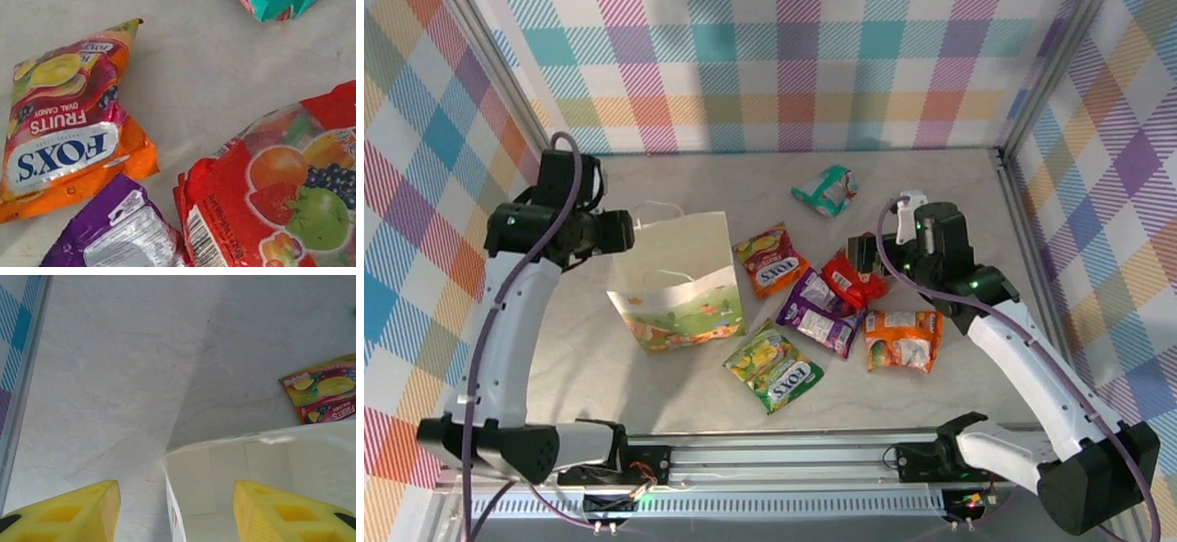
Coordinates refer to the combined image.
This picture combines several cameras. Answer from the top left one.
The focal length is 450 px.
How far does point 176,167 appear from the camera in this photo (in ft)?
1.183

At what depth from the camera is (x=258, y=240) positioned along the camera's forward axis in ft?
0.838

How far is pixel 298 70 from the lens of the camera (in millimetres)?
366

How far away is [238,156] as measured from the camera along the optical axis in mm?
289

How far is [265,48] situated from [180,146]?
4.42 inches

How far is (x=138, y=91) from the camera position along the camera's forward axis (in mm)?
398

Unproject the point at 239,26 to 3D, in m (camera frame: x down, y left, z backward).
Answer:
(-0.096, -0.056, -0.398)

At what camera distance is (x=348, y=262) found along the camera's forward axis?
237 mm

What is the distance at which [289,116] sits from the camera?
30.1 cm

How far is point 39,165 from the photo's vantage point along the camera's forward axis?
35.2 centimetres

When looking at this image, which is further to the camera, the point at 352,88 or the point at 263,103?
the point at 263,103

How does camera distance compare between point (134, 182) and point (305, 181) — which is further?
point (134, 182)

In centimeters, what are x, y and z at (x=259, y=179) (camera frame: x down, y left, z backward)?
(2.7, -4.9, -27.4)

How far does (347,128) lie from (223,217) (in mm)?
96

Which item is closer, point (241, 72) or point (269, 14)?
point (269, 14)

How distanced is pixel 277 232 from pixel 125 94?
0.656 feet

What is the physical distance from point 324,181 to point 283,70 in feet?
0.445
